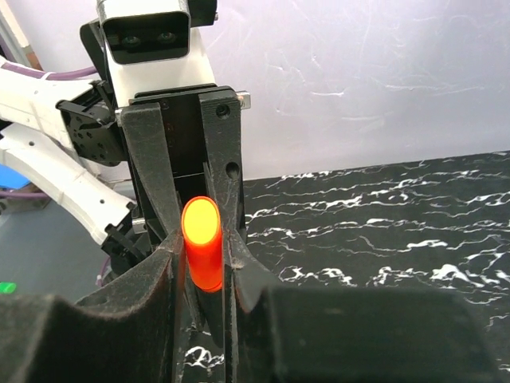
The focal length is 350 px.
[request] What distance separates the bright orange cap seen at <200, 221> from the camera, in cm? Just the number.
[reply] 12.5
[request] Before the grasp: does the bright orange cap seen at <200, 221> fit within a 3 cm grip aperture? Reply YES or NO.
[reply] YES.
